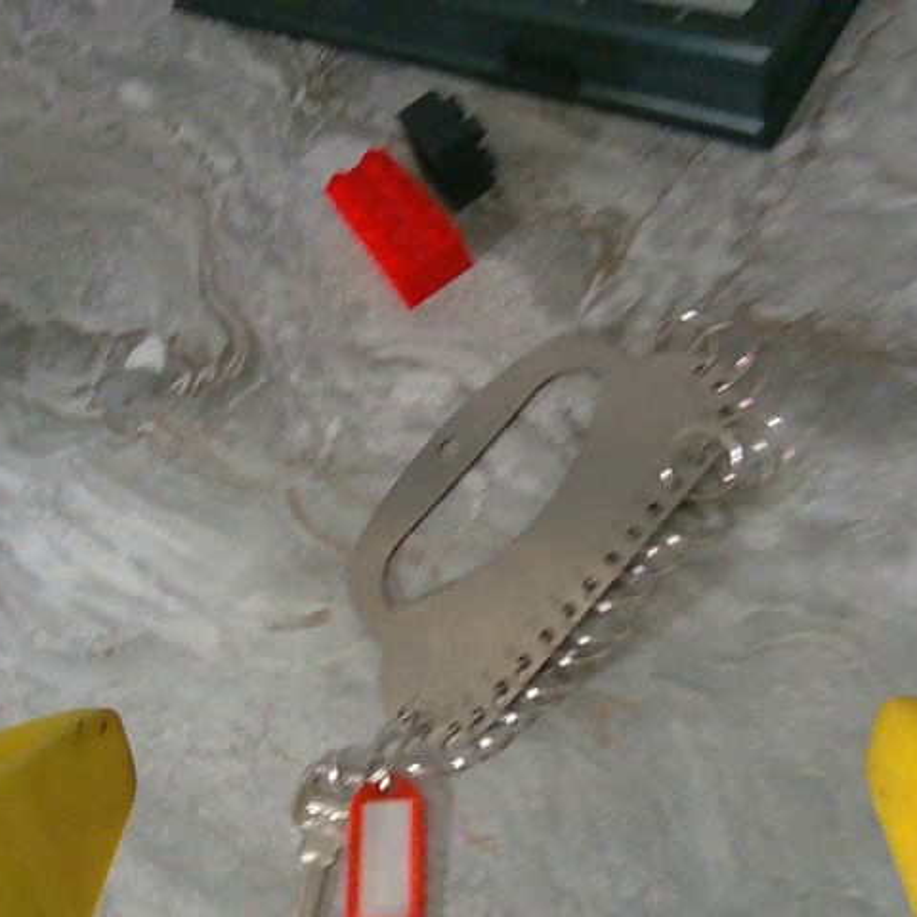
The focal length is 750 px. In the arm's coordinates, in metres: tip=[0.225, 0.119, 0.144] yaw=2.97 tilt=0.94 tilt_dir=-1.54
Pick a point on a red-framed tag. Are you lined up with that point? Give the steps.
Red-framed tag: pixel (384, 860)
Spot straight below the gripper: (629, 790)
Error right in the image ≈ -0.071 m
Error up in the image ≈ -0.016 m
Image right, in the arm's axes = (cos(yaw), sin(yaw)) = (cos(2.97), sin(2.97)) = (-0.985, 0.171)
Image up, in the arm's axes = (-sin(yaw), cos(yaw)) = (-0.171, -0.985)
Move = error right × image right + error up × image up = -0.071 × (-0.985, 0.171) + (-0.016) × (-0.171, -0.985) = (0.073, 0.004) m
Goal = tip + move = (0.225, 0.119) + (0.073, 0.004) = (0.298, 0.123) m
Distance to move = √(0.073² + 0.004²) = 0.073 m
Lined up (within 0.02 m)? 0.073 ≥ 0.02, so no
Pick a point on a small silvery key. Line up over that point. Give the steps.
Small silvery key: pixel (318, 837)
Spot straight below the gripper: (629, 790)
Error right in the image ≈ -0.093 m
Error up in the image ≈ -0.010 m
Image right, in the arm's axes = (cos(yaw), sin(yaw)) = (cos(2.97), sin(2.97)) = (-0.985, 0.171)
Image up, in the arm's axes = (-sin(yaw), cos(yaw)) = (-0.171, -0.985)
Move = error right × image right + error up × image up = -0.093 × (-0.985, 0.171) + (-0.010) × (-0.171, -0.985) = (0.093, -0.006) m
Goal = tip + move = (0.225, 0.119) + (0.093, -0.006) = (0.318, 0.113) m
Distance to move = √(0.093² + (-0.006)²) = 0.093 m
Lined up before the move (within 0.02 m)? 0.093 ≥ 0.02, so no
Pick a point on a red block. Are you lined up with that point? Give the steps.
Red block: pixel (398, 226)
Spot straight below the gripper: (629, 790)
Error right in the image ≈ -0.063 m
Error up in the image ≈ 0.196 m
Image right, in the arm's axes = (cos(yaw), sin(yaw)) = (cos(2.97), sin(2.97)) = (-0.985, 0.171)
Image up, in the arm's axes = (-sin(yaw), cos(yaw)) = (-0.171, -0.985)
Move = error right × image right + error up × image up = -0.063 × (-0.985, 0.171) + 0.196 × (-0.171, -0.985) = (0.029, -0.204) m
Goal = tip + move = (0.225, 0.119) + (0.029, -0.204) = (0.254, -0.085) m
Distance to move = √(0.029² + (-0.204)²) = 0.206 m
Lined up (within 0.02 m)? 0.206 ≥ 0.02, so no
